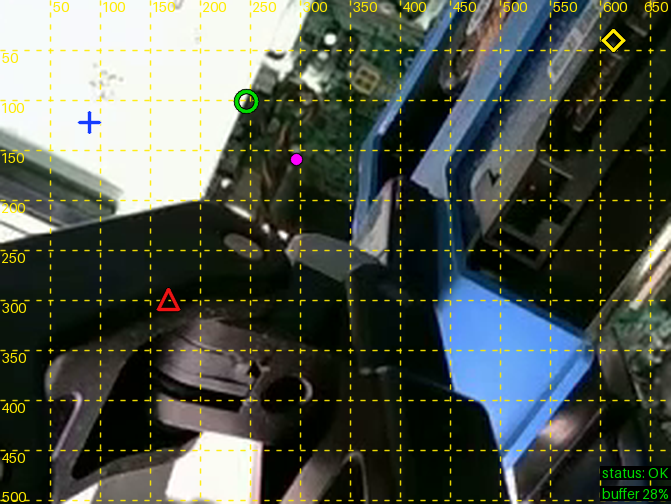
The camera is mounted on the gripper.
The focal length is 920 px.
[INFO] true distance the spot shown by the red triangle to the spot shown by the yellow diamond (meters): 0.074
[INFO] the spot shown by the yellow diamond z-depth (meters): 0.130
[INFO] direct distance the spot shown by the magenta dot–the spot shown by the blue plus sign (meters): 0.158
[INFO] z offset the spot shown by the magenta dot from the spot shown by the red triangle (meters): 0.347
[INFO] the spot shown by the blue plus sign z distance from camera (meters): 0.297
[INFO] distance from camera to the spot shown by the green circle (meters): 0.293
